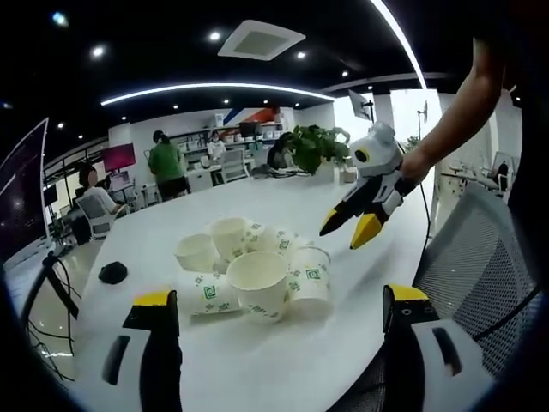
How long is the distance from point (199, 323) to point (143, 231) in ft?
1.828

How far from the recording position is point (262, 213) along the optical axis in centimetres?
60.7

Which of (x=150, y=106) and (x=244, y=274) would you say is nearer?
(x=244, y=274)

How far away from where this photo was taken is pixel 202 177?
9.087 feet

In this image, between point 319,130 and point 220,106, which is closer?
point 319,130

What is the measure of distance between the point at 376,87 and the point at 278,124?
375.3 cm

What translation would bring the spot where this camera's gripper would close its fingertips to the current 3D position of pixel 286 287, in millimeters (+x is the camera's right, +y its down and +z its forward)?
(13, 53, 86)

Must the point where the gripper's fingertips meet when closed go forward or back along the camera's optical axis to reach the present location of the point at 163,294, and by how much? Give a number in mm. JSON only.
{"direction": "back", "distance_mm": 41}

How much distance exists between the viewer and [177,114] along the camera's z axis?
167.69 inches

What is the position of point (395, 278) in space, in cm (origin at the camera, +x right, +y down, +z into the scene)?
(19.6, 12.3, 23.9)

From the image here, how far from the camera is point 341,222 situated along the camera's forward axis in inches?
12.13

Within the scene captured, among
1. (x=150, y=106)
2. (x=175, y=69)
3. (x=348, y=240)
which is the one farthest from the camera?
(x=150, y=106)

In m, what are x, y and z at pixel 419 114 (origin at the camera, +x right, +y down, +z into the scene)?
(2.318, -1.488, 2.008)

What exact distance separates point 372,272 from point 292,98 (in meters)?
6.812

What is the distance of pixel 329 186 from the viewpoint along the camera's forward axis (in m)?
0.831

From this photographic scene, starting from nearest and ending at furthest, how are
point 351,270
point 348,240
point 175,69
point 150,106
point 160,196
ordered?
point 351,270
point 348,240
point 160,196
point 175,69
point 150,106

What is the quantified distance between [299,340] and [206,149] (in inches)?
221.72

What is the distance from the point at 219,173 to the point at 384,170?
3107 millimetres

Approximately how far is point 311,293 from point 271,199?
57.7cm

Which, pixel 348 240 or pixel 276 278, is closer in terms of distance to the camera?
pixel 276 278

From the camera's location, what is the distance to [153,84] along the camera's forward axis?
2.456 m

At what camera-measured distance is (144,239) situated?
1.604ft

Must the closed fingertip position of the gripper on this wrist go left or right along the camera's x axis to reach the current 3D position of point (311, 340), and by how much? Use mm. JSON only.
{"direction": "right", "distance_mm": 43}

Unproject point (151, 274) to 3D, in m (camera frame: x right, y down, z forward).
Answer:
(-0.291, 0.158, 0.317)

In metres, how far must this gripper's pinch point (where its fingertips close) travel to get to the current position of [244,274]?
0.098

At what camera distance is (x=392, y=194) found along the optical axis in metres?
0.216

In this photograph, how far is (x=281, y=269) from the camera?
207mm
